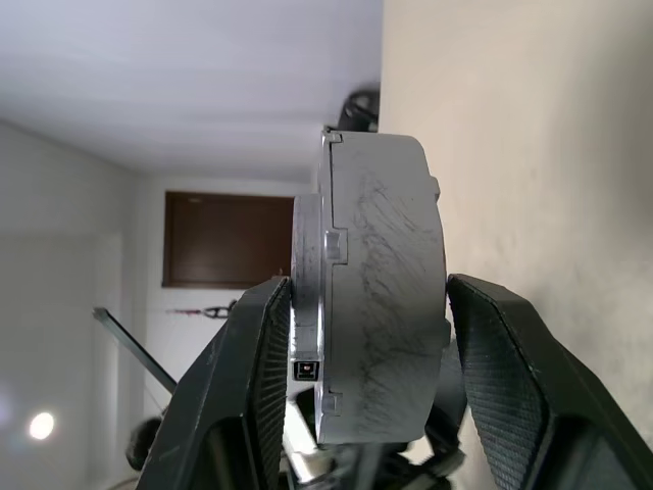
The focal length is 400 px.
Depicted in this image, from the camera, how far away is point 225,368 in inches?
2.60

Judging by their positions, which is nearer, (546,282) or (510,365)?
(510,365)

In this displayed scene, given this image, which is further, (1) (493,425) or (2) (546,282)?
(2) (546,282)

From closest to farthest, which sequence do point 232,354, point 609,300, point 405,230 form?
point 232,354, point 405,230, point 609,300

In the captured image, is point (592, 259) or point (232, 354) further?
point (592, 259)

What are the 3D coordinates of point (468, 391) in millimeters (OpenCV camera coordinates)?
(33, 32, 89)

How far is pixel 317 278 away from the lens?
100mm

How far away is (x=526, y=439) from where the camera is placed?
0.07 meters

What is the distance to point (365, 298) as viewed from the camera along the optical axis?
3.61 inches

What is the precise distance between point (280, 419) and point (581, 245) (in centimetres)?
16.0

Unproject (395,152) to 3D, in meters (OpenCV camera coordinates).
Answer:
(0.020, -0.025, 0.108)

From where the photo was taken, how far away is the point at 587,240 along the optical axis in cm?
17.3

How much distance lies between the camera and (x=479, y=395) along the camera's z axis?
8.3cm

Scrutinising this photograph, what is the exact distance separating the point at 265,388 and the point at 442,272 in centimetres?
4.8

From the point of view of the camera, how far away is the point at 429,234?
9.6 centimetres

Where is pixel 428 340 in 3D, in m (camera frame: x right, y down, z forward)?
(0.025, 0.022, 0.093)

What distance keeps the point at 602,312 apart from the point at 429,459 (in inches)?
4.24

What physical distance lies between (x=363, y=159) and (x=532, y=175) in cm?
15.1

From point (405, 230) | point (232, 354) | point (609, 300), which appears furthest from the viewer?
point (609, 300)

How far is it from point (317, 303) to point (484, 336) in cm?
3.9

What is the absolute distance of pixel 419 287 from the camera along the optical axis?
0.09 metres

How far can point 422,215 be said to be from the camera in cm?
9.8

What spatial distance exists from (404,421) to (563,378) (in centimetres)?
4.8
